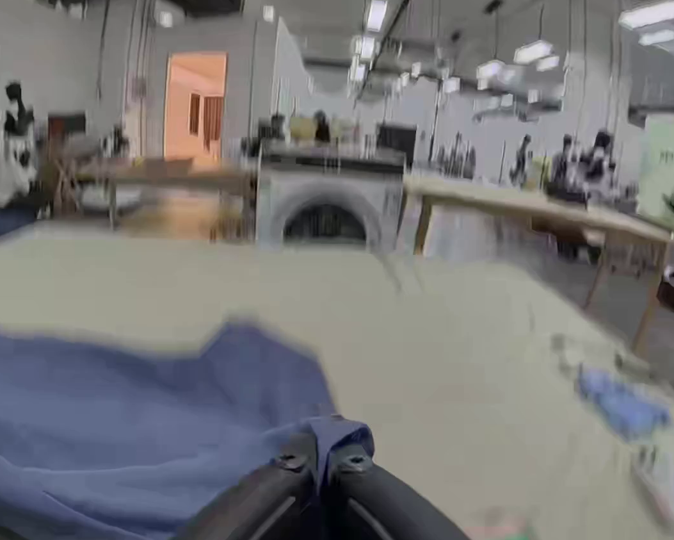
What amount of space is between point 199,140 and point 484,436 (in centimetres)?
672.4

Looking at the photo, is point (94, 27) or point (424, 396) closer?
point (424, 396)

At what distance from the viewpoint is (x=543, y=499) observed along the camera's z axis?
0.299 m

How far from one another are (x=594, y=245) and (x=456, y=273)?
3.514 m

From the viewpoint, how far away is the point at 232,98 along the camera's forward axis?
5.719 meters

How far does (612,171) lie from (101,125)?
7309 mm

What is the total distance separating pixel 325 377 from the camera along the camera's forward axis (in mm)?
478

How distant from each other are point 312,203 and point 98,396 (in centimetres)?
119.1

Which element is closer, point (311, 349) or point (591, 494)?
point (591, 494)

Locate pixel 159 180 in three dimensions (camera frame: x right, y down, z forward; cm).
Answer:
(-79.9, -40.7, 148.6)

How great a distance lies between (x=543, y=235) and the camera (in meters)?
4.683

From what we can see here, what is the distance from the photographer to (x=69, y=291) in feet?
2.009

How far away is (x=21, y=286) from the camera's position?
1.955 feet

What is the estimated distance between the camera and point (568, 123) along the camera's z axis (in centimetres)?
535.0

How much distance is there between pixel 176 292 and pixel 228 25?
641.7 centimetres

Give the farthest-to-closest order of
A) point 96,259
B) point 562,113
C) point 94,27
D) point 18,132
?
point 562,113 > point 94,27 > point 18,132 > point 96,259

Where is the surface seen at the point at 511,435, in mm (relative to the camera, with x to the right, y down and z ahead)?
(222, 206, 396)

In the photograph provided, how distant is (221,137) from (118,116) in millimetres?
1848

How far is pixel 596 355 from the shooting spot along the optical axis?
1.941 feet

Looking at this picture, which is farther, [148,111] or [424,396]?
[148,111]

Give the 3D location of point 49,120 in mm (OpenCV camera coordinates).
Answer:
(-4013, -2153, 3789)

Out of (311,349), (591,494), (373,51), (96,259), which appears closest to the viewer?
(591,494)

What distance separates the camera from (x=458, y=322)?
0.678 m
